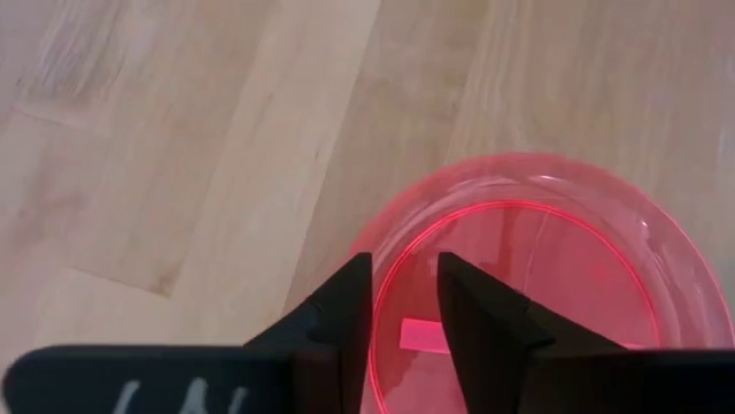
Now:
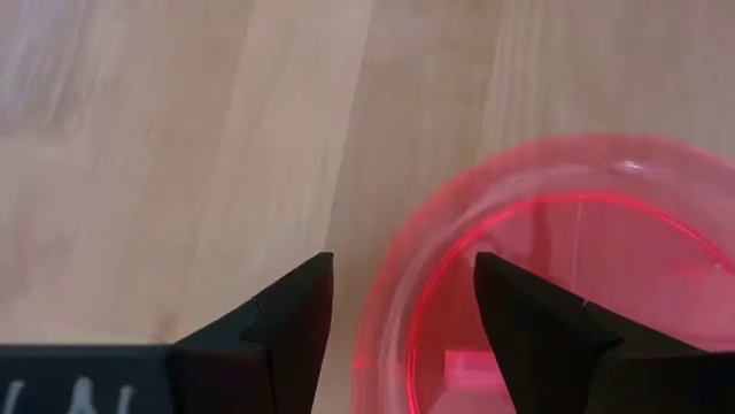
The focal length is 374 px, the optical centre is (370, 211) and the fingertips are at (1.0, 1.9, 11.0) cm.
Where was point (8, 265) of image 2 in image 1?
[28, 215]
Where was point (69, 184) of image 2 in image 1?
[91, 150]
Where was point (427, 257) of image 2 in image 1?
[395, 241]
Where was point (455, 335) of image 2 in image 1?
[412, 307]
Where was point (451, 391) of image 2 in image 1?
[404, 355]
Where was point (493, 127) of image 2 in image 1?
[459, 140]
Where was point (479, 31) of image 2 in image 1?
[456, 59]
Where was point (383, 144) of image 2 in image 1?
[367, 145]
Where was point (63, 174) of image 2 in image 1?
[87, 140]
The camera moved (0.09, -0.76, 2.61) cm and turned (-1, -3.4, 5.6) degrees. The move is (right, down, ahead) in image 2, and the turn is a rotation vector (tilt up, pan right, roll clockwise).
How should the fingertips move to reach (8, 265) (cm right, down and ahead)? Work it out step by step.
Match in image 1: (28, 215)
Lens distortion: small
With the camera's turn undone = (28, 215) rotated by (1, 3.4, -5.6) degrees = (68, 239)
Parallax in x = 68 - 8 = 60 px
Pixels from centre = 68 - 370 = -302 px
Depth = (focal length * move right - pixels from centre * move ahead) / parallax = (374 * 0.09 - (-302) * 2.61) / 60 = (33.66 - (-788.22)) / 60 = 821.88 / 60 = 13.7 cm
Right of the camera ≈ -13.5 cm
Down from the camera ≈ 2.0 cm
Offset = (right, down, depth) - fingertips = (-13.5, 2.0, 13.7) - (1.0, 1.9, 11.0) = (-14.5, 0.1, 2.7) cm
Would the fingertips close on that exact spot? no
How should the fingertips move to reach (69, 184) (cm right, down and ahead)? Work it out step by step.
Match in image 1: (91, 150)
Lens distortion: small
With the camera's turn undone = (91, 150) rotated by (1, 3.4, -5.6) degrees = (119, 171)
Parallax in x = 119 - 69 = 50 px
Pixels from centre = 119 - 370 = -251 px
Depth = (focal length * move right - pixels from centre * move ahead) / parallax = (374 * 0.09 - (-251) * 2.61) / 50 = (33.66 - (-655.11)) / 50 = 688.77 / 50 = 13.8 cm
Right of the camera ≈ -11.3 cm
Down from the camera ≈ -1.0 cm
Offset = (right, down, depth) - fingertips = (-11.3, -1.0, 13.8) - (1.0, 1.9, 11.0) = (-12.3, -2.9, 2.8) cm
Would the fingertips close on that exact spot? no
